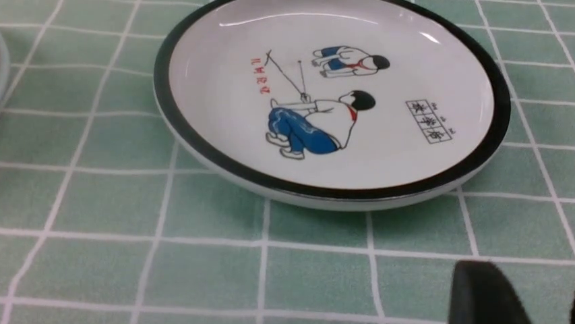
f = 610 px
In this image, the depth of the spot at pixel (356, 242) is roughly 0.283 metres.
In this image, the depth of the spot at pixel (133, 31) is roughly 0.391 metres.
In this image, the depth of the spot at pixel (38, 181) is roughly 0.299 metres.
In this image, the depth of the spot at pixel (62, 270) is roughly 0.264 metres.
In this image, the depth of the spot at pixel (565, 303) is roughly 0.267 metres.
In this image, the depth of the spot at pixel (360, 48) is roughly 0.388 metres.
